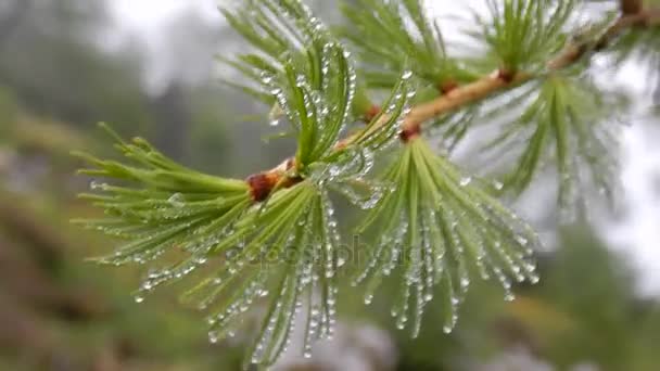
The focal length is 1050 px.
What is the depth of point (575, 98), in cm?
17.8
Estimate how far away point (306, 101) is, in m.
0.127
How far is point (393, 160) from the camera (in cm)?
15.3
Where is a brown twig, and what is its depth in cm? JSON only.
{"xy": [472, 94], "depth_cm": 16.1}
